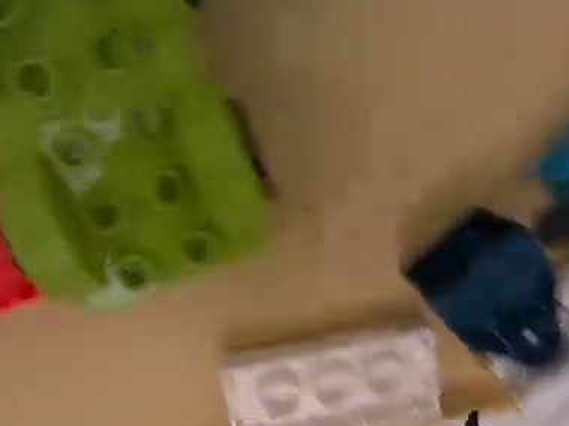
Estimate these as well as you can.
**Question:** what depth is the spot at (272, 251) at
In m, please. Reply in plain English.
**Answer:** I'd say 0.172 m.

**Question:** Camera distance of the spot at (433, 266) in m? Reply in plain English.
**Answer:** It's about 0.168 m away.

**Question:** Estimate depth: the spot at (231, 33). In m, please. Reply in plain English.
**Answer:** Roughly 0.156 m.

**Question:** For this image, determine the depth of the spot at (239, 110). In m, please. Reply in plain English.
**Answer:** Its depth is about 0.161 m.

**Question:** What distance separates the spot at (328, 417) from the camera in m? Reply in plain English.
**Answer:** Roughly 0.177 m from the viewpoint.

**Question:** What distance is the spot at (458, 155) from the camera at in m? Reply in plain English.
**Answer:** That's 0.171 m.

